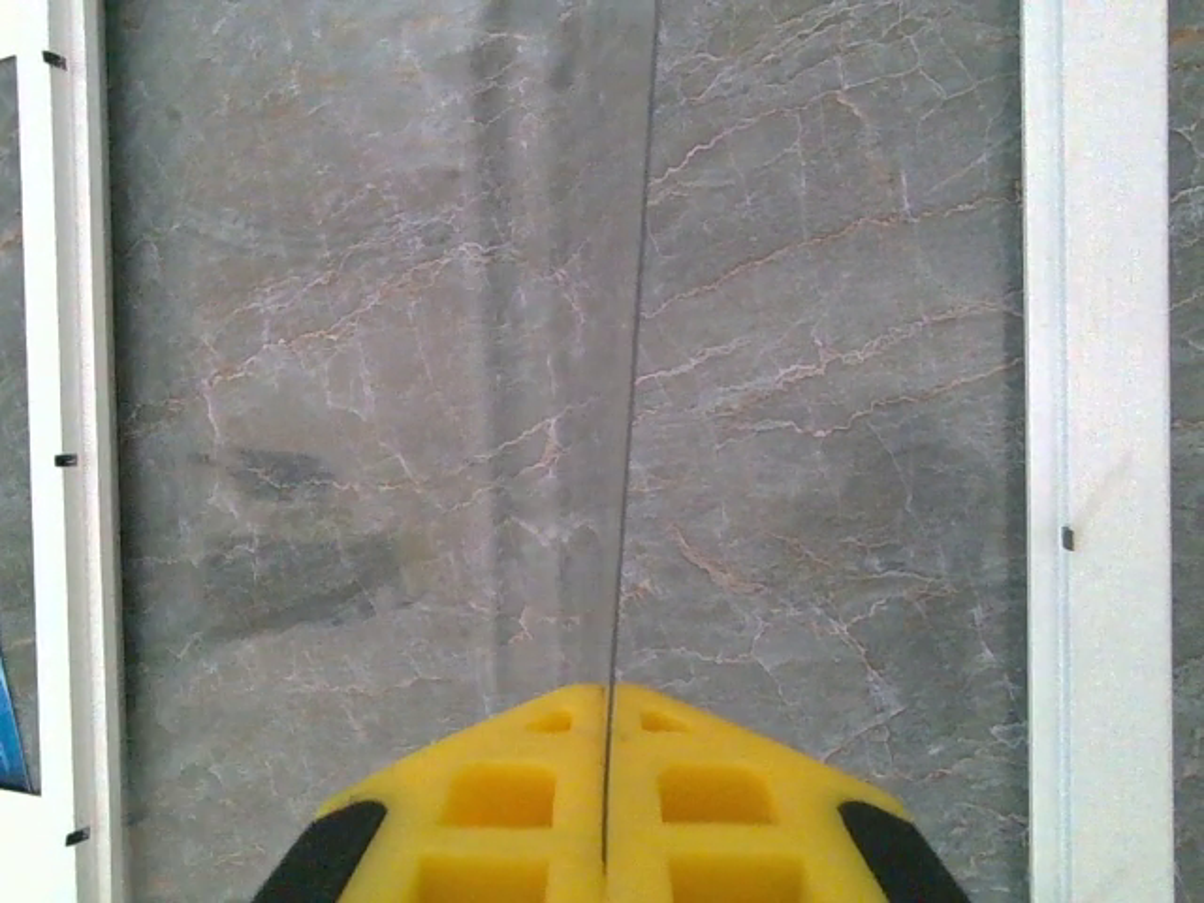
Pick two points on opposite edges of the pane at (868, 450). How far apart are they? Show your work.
True size ≈ 9.9 cm
Opposite edges: (633, 450), (1022, 450)
Apparent size = 1022 - 633 = 389 px
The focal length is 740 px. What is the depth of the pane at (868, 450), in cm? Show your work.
Depth = focal length × true size / apparent size = 740 × 9.9 / 389 = 18.8 cm
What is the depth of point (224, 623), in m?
0.265
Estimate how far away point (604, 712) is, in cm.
8.2
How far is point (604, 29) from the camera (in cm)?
21.0
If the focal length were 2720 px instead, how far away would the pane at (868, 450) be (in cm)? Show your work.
Depth = focal length × true size / apparent size = 2720 × 9.9 / 389 = 69.2 cm
